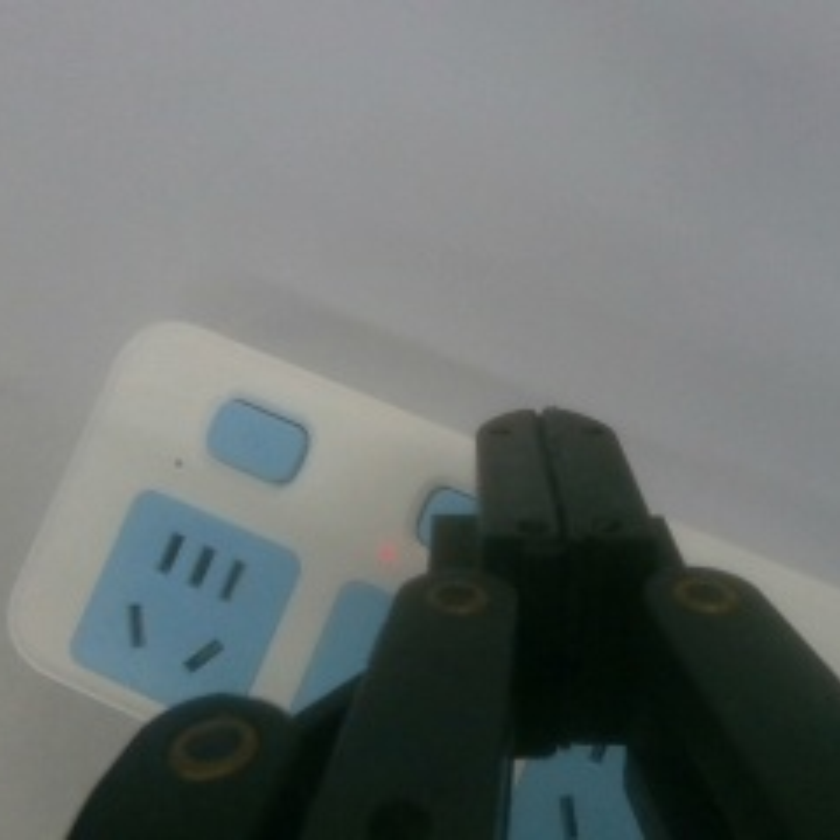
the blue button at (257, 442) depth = 0.139 metres
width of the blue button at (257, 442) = 0.012 metres
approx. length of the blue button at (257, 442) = 0.018 metres
